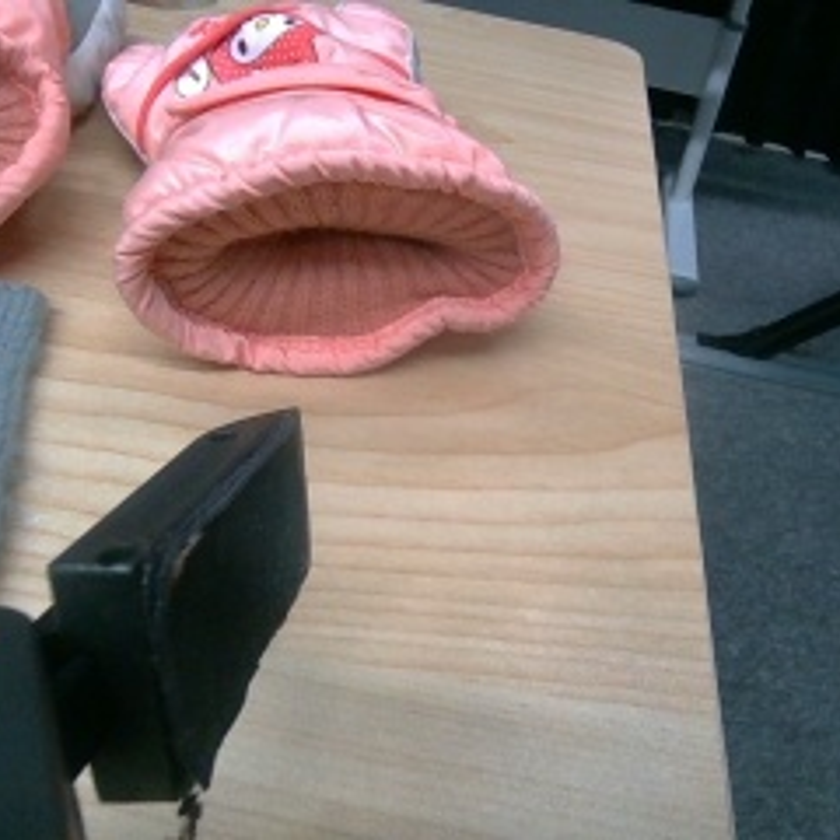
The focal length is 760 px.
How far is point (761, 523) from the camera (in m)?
1.034
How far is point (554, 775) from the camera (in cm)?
12.1
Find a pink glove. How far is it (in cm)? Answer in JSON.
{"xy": [334, 236], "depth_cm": 17.6}
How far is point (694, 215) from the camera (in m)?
1.687
